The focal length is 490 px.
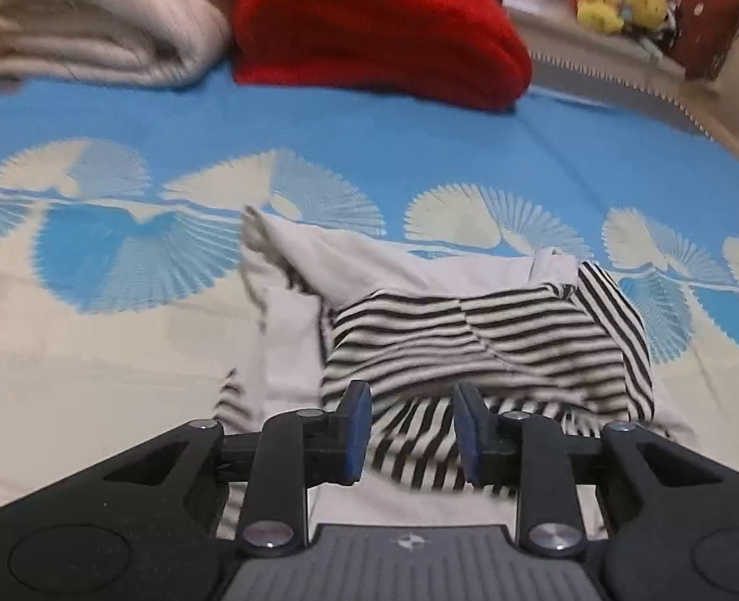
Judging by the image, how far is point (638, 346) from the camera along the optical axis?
1.526ft

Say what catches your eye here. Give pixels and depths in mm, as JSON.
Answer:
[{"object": "red blanket", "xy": [375, 27], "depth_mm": 767}]

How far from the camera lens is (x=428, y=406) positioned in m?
0.364

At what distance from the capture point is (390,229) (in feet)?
1.998

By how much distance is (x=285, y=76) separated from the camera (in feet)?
2.731

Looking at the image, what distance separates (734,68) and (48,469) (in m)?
2.095

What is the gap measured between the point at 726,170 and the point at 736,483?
1.386 m

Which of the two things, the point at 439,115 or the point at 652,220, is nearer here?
the point at 652,220

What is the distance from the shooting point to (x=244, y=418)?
1.244 feet

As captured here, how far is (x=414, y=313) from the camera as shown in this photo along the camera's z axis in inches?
17.42

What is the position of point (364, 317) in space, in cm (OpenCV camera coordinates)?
(-0.4, 1.5, 43.3)

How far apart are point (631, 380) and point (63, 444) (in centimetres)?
52.2

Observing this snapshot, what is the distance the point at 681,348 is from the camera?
0.540m

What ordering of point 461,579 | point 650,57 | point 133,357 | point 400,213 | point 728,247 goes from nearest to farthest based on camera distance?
point 461,579 < point 133,357 < point 400,213 < point 728,247 < point 650,57

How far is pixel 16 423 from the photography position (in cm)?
33.8

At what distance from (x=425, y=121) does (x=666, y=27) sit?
122.3 cm

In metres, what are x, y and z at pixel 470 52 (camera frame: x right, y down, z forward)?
(0.181, -0.459, 0.809)

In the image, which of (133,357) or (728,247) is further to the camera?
(728,247)
